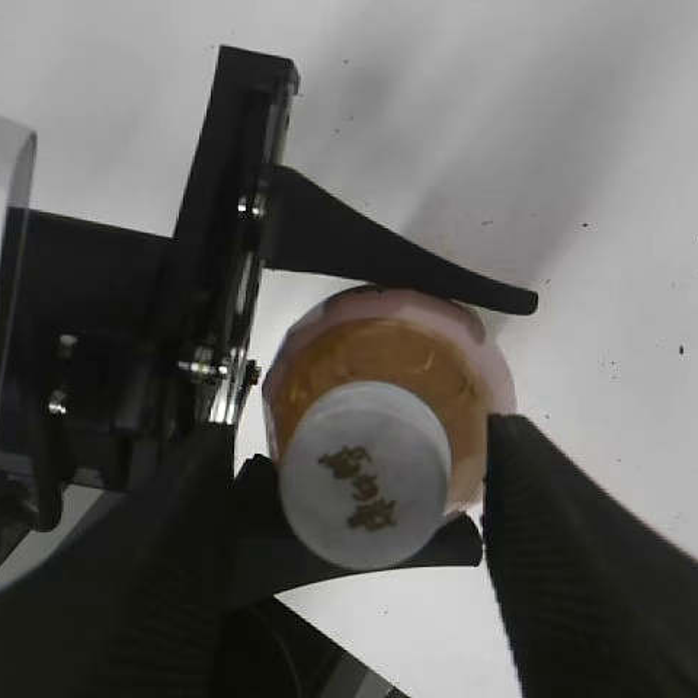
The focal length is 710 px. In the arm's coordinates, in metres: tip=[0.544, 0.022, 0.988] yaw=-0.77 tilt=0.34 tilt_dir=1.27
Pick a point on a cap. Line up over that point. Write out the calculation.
Cap: pixel (365, 476)
Where the gripper would land: (361, 471)
Error right in the picture ≈ 0.002 m
Error up in the picture ≈ 0.004 m
Picture right, in the arm's axes = (cos(yaw), sin(yaw)) = (cos(-0.77), sin(-0.77)) = (0.718, -0.696)
Picture up, in the arm's axes = (-sin(yaw), cos(yaw)) = (0.696, 0.718)
Move = error right × picture right + error up × picture up = 0.002 × (0.718, -0.696) + 0.004 × (0.696, 0.718) = (0.004, 0.001) m
Goal = tip + move = (0.544, 0.022) + (0.004, 0.001) = (0.548, 0.023) m
Length of the move = √(0.004² + 0.001²) = 0.004 m
Lined up already (within 0.02 m)? 0.004 < 0.02, so yes
